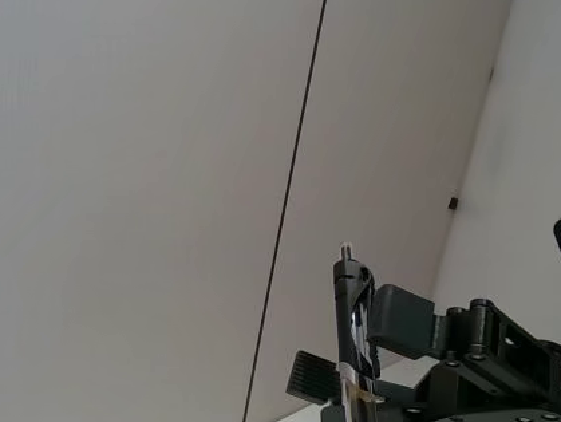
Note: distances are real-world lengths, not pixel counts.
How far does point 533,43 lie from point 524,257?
31.1 cm

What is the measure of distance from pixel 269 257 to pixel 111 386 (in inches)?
6.95

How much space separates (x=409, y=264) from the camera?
74.6 cm

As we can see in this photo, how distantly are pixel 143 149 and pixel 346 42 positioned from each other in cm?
23.7

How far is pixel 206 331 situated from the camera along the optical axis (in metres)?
0.458

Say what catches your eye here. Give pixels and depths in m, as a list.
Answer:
- pen (351, 332): 0.164 m

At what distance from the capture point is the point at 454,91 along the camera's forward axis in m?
0.717

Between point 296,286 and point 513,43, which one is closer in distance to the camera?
point 296,286

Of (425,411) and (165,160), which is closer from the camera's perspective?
(425,411)

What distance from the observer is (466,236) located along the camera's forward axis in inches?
31.69

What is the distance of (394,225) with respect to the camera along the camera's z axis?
68.1 centimetres

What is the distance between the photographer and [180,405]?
1.497 feet

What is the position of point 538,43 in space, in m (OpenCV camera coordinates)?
(0.369, -0.240, 0.730)

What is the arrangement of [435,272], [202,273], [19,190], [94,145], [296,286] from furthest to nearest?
1. [435,272]
2. [296,286]
3. [202,273]
4. [94,145]
5. [19,190]

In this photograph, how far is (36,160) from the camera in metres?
0.317

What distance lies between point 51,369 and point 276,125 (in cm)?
25.2

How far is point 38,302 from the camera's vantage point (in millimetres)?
337

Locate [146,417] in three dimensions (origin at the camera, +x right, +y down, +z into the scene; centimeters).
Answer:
(-10.7, 16.7, 42.9)
